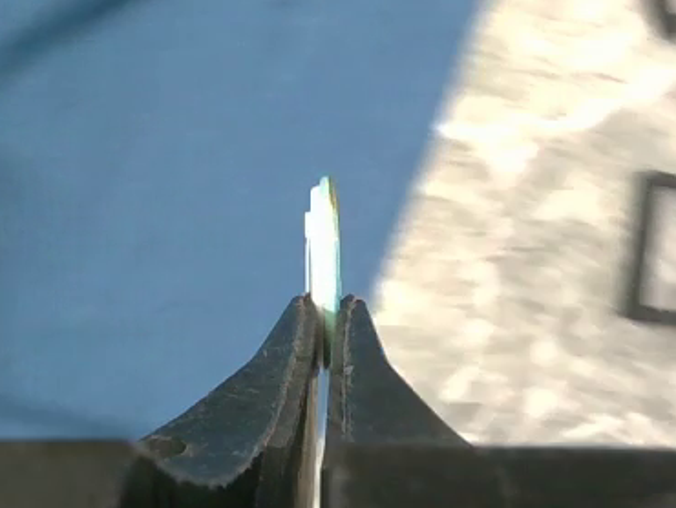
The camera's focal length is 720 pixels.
Comparing the point at x=19, y=415 and the point at x=534, y=333, the more distant object is the point at x=534, y=333.
Comparing the point at x=539, y=10 and the point at x=189, y=439, the more distant object is the point at x=539, y=10.
From where the picture was taken, the point at x=408, y=285 is about 313 mm away.
In this image, the depth of the point at x=503, y=66 is roughly 318 mm.
In this image, the depth of the point at x=559, y=105 is roughly 324 mm.
Straight-line distance, the point at x=19, y=415 to the point at x=408, y=285: 163 mm.
